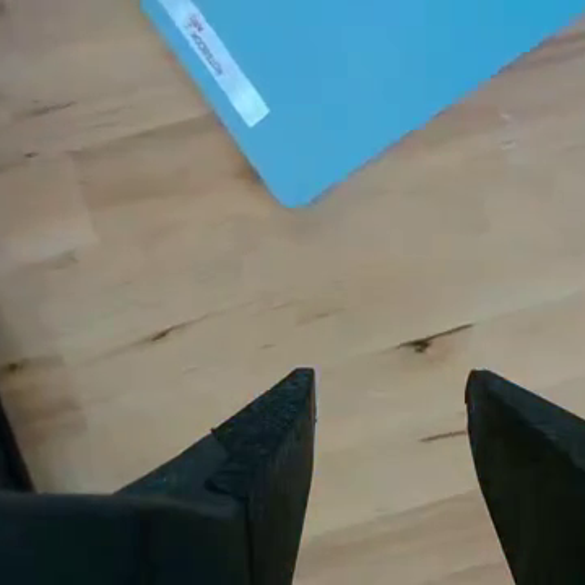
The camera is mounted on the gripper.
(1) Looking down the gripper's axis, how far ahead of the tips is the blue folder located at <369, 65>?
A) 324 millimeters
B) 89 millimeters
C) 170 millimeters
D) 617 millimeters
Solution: C
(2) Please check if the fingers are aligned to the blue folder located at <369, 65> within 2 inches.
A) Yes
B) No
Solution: B
